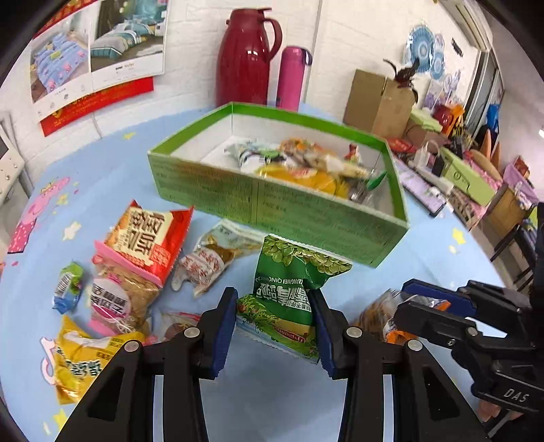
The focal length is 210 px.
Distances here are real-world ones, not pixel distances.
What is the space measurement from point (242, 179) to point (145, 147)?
12.09 inches

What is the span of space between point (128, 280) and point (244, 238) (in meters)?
0.122

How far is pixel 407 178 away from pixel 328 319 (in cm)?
37.5

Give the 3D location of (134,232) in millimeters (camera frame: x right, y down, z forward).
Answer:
(-128, -7, 162)

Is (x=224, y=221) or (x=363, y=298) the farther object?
(x=224, y=221)

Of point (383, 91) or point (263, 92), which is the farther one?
point (383, 91)

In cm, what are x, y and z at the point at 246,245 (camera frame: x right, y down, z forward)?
(-2.6, 0.6, 20.7)

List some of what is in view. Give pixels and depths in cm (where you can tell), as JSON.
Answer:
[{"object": "cardboard box", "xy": [377, 99], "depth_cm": 55.0}, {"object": "open green box", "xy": [272, 201], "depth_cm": 18.7}, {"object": "red packet", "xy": [146, 238], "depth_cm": 16.0}, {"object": "red jug", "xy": [248, 54]}, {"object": "pink bottle", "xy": [292, 78], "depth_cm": 40.8}, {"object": "green snack packet", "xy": [289, 289], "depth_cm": 9.9}]

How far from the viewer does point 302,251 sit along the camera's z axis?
11.1 cm

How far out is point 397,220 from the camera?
0.514ft

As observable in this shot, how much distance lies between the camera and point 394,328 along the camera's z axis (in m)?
0.101

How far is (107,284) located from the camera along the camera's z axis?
121 millimetres

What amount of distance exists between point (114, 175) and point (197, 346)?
355 mm

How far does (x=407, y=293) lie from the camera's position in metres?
0.116

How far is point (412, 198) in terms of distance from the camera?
30.8 centimetres

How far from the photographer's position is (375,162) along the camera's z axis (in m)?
0.314

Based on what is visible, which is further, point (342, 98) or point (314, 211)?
point (342, 98)

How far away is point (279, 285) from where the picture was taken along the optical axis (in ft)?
0.333
